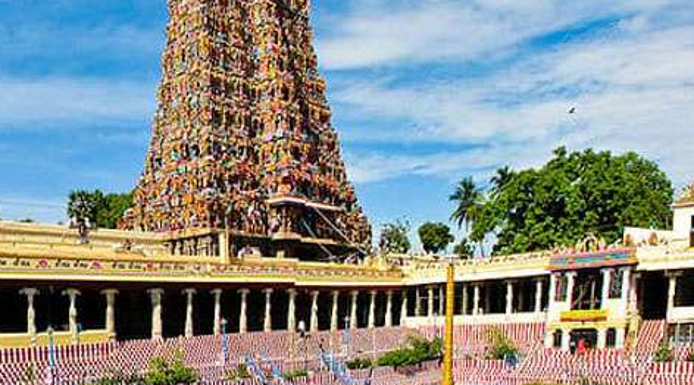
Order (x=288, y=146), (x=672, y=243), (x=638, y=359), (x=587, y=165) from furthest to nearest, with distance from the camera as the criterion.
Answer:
(x=288, y=146) > (x=587, y=165) > (x=672, y=243) > (x=638, y=359)

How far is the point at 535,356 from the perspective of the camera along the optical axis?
95.6 feet

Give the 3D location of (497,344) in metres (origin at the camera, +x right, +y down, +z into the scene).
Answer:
(8.76, 8.85, 31.73)

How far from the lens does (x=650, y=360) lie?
81.2 feet

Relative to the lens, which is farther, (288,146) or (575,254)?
(288,146)

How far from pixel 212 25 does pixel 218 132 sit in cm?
946

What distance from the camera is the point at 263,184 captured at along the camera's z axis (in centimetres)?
5007

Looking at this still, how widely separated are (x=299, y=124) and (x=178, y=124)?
31.2ft

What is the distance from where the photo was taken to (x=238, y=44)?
52.6 m

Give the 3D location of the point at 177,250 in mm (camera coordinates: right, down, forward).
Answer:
(-12638, 4711, 47103)

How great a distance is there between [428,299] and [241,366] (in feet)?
74.1

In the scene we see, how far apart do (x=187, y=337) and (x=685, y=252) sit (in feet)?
92.1

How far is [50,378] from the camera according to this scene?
76.6 ft

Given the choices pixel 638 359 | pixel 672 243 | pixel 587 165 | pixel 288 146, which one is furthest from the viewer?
pixel 288 146

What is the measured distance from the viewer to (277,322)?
43030 mm

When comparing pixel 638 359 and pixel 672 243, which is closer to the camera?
pixel 638 359

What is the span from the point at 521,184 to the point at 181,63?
95.7 ft

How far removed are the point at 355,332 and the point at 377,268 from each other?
6.01m

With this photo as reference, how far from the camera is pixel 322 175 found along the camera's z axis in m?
53.2

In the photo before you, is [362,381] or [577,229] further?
[577,229]

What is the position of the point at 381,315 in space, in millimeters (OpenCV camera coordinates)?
(2925, 10035, 46162)

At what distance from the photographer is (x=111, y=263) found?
32.4m

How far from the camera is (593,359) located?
2678 centimetres
